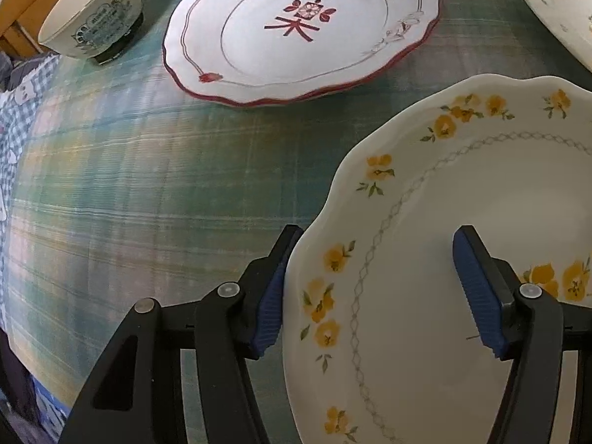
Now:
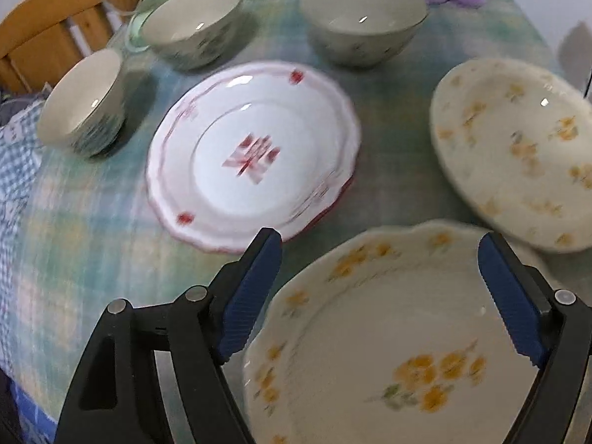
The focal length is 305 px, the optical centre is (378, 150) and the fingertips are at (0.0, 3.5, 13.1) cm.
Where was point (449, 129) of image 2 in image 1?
out of view
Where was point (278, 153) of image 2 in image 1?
[334, 12]
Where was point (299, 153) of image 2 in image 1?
[362, 8]
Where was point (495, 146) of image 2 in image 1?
[575, 23]
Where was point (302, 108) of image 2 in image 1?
out of view
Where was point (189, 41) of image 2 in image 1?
out of view
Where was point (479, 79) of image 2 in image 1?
out of view
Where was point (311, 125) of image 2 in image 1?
out of view
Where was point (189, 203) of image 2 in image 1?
[219, 64]
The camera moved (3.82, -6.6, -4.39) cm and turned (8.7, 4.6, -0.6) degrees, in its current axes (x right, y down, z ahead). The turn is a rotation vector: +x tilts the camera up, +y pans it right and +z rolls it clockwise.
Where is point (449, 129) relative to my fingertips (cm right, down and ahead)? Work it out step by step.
Same point in image 1: out of view, so can't triangulate
Depth by eye ≈ 23.3 cm
Right of the camera ≈ 5.6 cm
Down from the camera ≈ -1.6 cm
Offset = (right, down, depth) - fingertips = (5.6, -1.6, 23.3) - (0.0, 3.5, 13.1) = (5.6, -5.1, 10.2) cm
Between the fingers? no
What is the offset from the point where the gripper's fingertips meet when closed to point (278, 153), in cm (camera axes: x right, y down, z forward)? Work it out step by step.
Same point in image 1: (334, 12)
Lens distortion: too large to triangulate
Depth by eye ≈ 24.1 cm
Right of the camera ≈ -8.2 cm
Down from the camera ≈ 0.2 cm
Offset = (right, down, depth) - fingertips = (-8.2, 0.2, 24.1) - (0.0, 3.5, 13.1) = (-8.2, -3.3, 11.0) cm
Between the fingers? no
